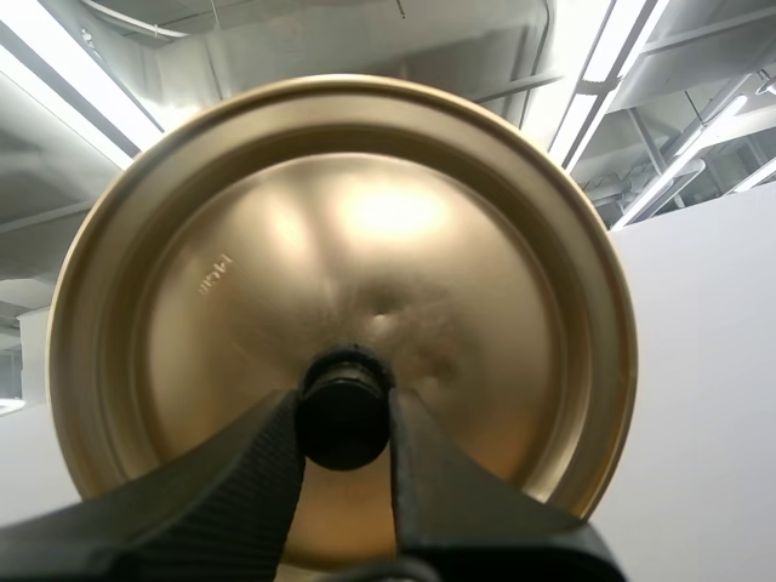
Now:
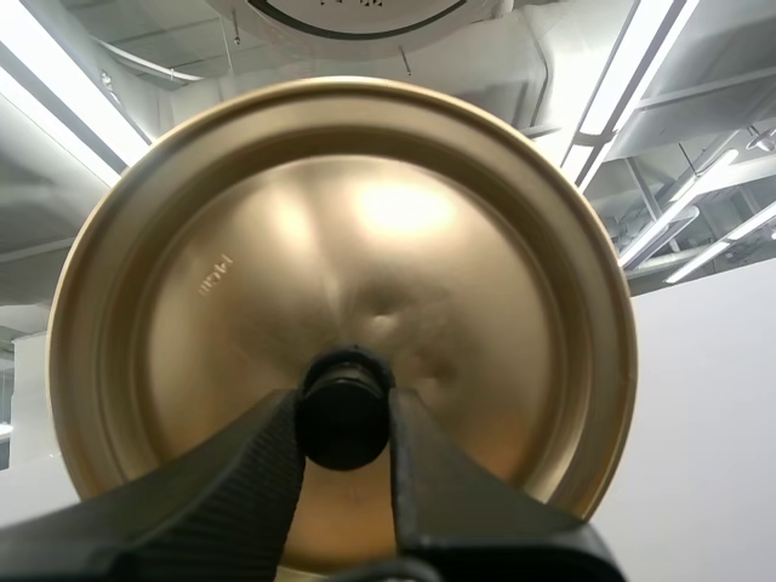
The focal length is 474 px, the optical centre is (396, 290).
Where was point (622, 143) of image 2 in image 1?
[627, 92]
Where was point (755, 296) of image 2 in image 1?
out of view
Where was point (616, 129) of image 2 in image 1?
[621, 75]
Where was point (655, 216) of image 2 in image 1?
[660, 171]
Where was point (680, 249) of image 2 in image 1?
[685, 205]
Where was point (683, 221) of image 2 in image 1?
[688, 175]
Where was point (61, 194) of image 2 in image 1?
[50, 161]
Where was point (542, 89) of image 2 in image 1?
[543, 33]
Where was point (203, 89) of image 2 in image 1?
[189, 46]
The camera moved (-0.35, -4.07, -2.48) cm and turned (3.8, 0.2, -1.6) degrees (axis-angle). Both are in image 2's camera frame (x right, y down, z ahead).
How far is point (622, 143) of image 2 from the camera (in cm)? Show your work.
In image 1: (627, 92)
Lens distortion: small
Without the rotation = (627, 92) rotated by (-3.8, -0.2, 1.6) degrees = (624, 135)
Shift in y = 135 - 143 = -8 px, too small to triangulate
Depth by eye ≈ 257.4 cm
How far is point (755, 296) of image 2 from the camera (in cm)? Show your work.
In image 1: out of view, so can't triangulate
Depth by eye ≈ 48.7 cm
